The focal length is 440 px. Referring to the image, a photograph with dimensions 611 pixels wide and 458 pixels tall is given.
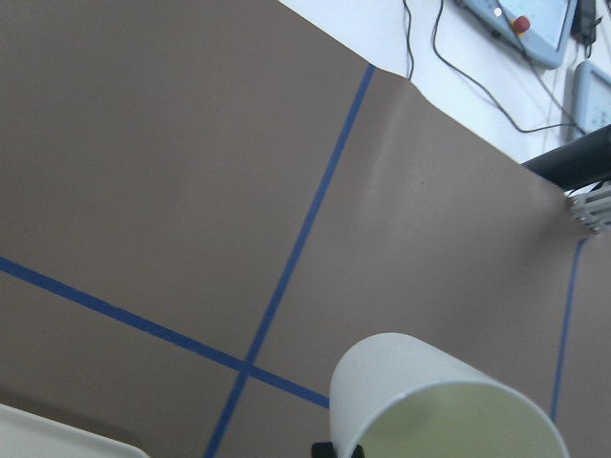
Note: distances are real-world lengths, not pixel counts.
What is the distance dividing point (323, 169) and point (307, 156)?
0.022m

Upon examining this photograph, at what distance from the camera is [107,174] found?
40.7 centimetres

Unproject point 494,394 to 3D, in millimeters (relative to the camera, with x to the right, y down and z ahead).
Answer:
(84, 73, 197)

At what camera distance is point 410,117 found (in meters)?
0.540

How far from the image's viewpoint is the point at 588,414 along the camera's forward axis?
20.60 inches

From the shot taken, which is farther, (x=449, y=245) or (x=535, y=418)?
(x=449, y=245)

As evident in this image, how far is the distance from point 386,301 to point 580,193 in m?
0.366

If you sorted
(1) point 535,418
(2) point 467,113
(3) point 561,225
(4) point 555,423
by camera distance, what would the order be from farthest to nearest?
(2) point 467,113 > (3) point 561,225 > (4) point 555,423 > (1) point 535,418

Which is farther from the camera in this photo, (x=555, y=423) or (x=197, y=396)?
(x=555, y=423)

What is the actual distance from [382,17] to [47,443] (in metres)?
0.700

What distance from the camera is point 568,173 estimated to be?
0.619m

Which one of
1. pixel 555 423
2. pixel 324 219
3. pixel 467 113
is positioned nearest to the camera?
pixel 324 219

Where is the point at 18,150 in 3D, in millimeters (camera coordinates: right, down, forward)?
(-252, -71, 387)

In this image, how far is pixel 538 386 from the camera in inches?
20.04

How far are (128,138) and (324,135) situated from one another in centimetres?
20.3

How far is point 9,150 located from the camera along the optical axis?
0.385m

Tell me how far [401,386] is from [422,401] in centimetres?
4.5

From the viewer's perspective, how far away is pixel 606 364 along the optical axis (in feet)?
1.809

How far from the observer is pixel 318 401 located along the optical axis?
42.1 cm

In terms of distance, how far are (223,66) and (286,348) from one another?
30.2 centimetres

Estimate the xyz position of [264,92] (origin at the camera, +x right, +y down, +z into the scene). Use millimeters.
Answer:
(-45, -152, 484)

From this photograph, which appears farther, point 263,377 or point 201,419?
point 263,377

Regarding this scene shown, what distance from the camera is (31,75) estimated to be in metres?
0.407
